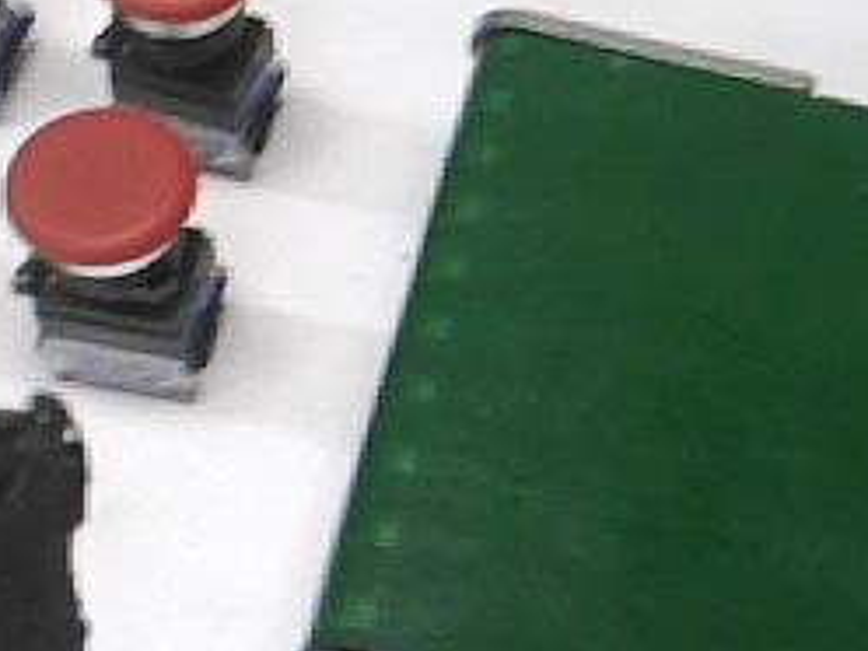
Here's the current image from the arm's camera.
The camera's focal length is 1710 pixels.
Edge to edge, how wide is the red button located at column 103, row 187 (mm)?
about 37 millimeters
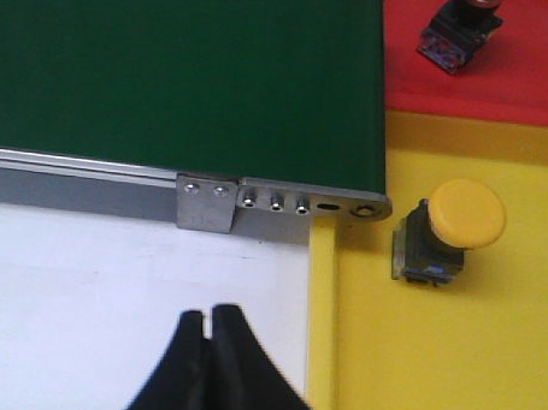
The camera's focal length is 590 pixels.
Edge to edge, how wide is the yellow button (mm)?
about 37 millimeters
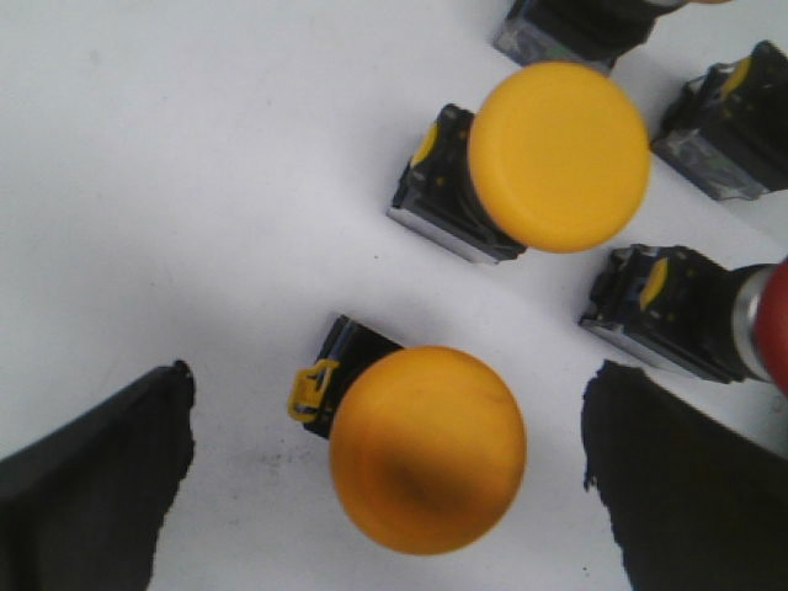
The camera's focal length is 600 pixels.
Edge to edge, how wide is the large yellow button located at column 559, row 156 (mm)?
about 38 millimeters
